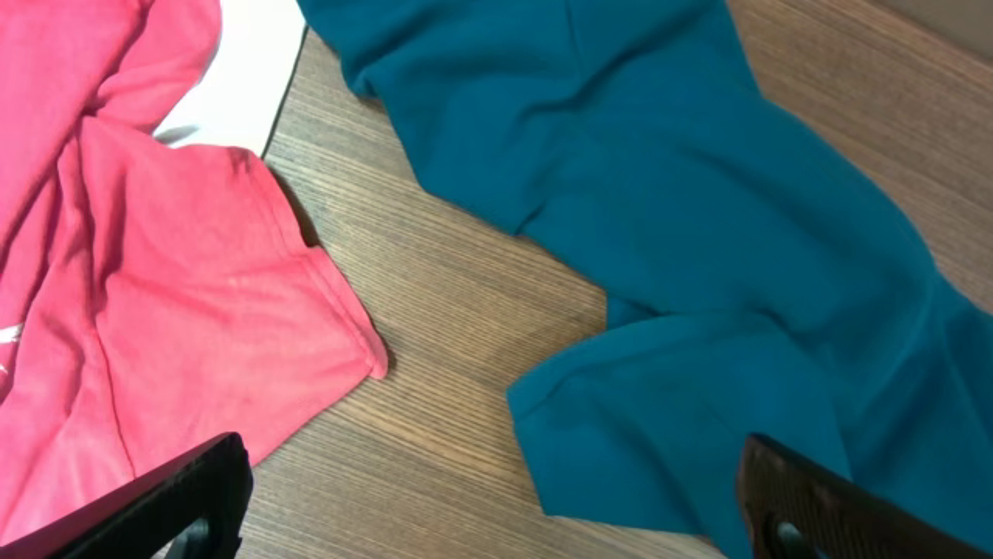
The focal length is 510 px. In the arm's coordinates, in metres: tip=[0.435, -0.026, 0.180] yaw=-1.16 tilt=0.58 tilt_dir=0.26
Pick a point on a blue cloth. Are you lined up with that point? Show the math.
Blue cloth: at (587, 123)
Spot straight below the gripper: (459, 381)
Error right in the image ≈ 0.072 m
Error up in the image ≈ 0.151 m
Image right, in the arm's axes = (cos(yaw), sin(yaw)) = (cos(-1.16), sin(-1.16)) = (0.399, -0.917)
Image up, in the arm's axes = (-sin(yaw), cos(yaw)) = (0.917, 0.399)
Move = error right * image right + error up * image up = 0.072 * (0.399, -0.917) + 0.151 * (0.917, 0.399) = (0.167, -0.006) m
Goal = tip + move = (0.435, -0.026) + (0.167, -0.006) = (0.602, -0.032) m
Length of the move = sqrt(0.167^2 + (-0.006)^2) = 0.167 m
Lined up (within 0.02 m)? 0.167 >= 0.02, so no
